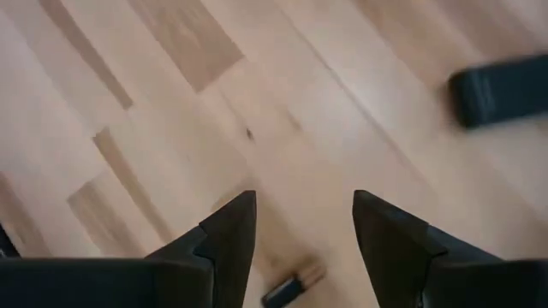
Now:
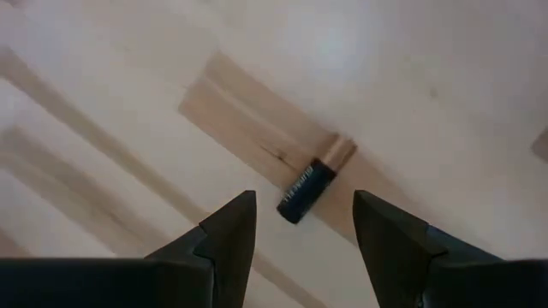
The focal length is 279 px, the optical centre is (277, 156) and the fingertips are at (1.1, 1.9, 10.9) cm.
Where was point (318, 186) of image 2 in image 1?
[292, 295]
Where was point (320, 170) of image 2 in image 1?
[296, 284]
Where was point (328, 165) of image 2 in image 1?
[303, 279]
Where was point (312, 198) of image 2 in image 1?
[286, 301]
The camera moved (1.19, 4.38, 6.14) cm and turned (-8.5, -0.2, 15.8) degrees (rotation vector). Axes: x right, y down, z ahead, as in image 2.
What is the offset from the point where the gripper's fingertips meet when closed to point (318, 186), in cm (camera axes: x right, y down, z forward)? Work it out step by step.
Same point in image 1: (292, 295)
Lens distortion: small
Corrected for the turn = (292, 295) rotated by (8.5, 0.2, -15.8) degrees = (322, 238)
Parallax in y = 238 - 186 = 52 px
Pixels from centre = 238 - 156 = 82 px
Depth = (focal length * move down - pixels from centre * move ahead) / parallax = (279 * 4.38 - 82 * 6.14) / 52 = (1222.02 - 503.48) / 52 = 718.54 / 52 = 13.8 cm
Right of the camera = (x - centre x) * depth / focal length = (318 - 277) * 13.8 / 279 = 2.0 cm
Down from the camera = (y - centre y) * depth / focal length = (186 - 156) * 13.8 / 279 = 1.5 cm
Offset = (right, down, depth) - fingertips = (2.0, 1.5, 13.8) - (1.1, 1.9, 10.9) = (0.9, -0.4, 2.9) cm
Is that point where the fingertips would close? no
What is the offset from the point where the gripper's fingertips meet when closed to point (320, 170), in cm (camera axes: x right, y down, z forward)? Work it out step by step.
Same point in image 1: (296, 284)
Lens distortion: small
Corrected for the turn = (296, 284) rotated by (8.5, 0.2, -15.8) degrees = (323, 228)
Parallax in y = 228 - 170 = 58 px
Pixels from centre = 228 - 156 = 72 px
Depth = (focal length * move down - pixels from centre * move ahead) / parallax = (279 * 4.38 - 72 * 6.14) / 58 = (1222.02 - 442.08) / 58 = 779.94 / 58 = 13.4 cm
Right of the camera = (x - centre x) * depth / focal length = (320 - 277) * 13.4 / 279 = 2.1 cm
Down from the camera = (y - centre y) * depth / focal length = (170 - 156) * 13.4 / 279 = 0.7 cm
Offset = (right, down, depth) - fingertips = (2.1, 0.7, 13.4) - (1.1, 1.9, 10.9) = (1.0, -1.2, 2.5) cm
Is that point where the fingertips would close? no
